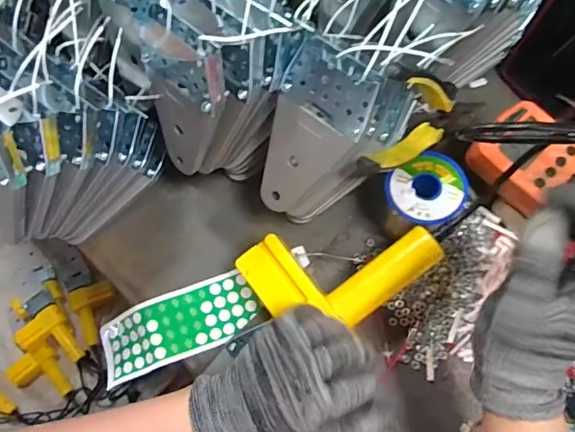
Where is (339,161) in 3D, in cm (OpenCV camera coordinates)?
(3.9, -4.0, 37.9)

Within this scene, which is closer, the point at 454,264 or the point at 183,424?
the point at 183,424

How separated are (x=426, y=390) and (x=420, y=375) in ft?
0.046

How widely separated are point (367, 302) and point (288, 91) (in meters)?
0.176

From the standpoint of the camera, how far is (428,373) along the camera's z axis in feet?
1.418

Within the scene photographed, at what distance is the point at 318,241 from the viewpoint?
0.471 m

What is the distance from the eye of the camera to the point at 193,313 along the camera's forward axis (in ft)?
1.462

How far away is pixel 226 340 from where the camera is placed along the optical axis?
43.8cm

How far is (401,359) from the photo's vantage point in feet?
1.431

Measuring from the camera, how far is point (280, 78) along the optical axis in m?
0.362

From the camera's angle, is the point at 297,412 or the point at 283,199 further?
the point at 283,199

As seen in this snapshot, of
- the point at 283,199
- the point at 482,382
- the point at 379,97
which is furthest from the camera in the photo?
the point at 283,199

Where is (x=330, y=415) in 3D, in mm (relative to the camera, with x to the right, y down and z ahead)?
(28, 130, 315)

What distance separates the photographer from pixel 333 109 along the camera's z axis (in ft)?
1.158

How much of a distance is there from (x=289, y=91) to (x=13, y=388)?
113.9 centimetres

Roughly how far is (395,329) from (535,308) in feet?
0.612

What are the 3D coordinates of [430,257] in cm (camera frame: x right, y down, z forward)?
(11.4, 3.4, 39.9)

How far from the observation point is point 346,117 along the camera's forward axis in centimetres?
35.0

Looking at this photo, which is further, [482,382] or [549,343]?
[482,382]

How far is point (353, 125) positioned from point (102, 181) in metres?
0.212

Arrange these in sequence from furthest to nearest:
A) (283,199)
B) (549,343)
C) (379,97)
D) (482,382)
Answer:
(283,199), (379,97), (482,382), (549,343)

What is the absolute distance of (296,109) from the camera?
361 millimetres

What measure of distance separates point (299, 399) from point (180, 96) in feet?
0.719
